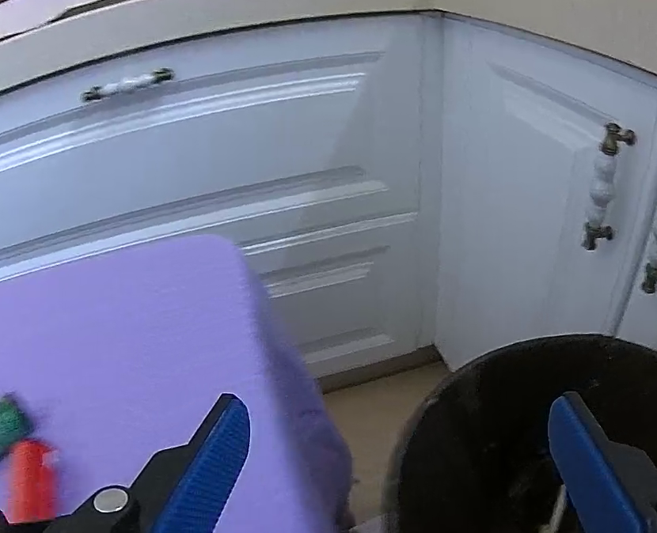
Which has the larger depth value, the surface at column 245, row 117 or the surface at column 197, row 262?
The surface at column 245, row 117.
How far does the camera sit from the surface at column 291, row 106 (inches)?
24.3 inches.
dist the black bin at column 598, row 347 to the surface at column 61, row 275 (inches)?
16.0 inches.
Give me the direct distance from the surface at column 571, row 153 to the purple table at column 122, row 336. (Unit: inches)
16.0 inches.
Where in the image do you see the red tube, and how far from the camera (in inches)?
column 30, row 478, 6.6 inches
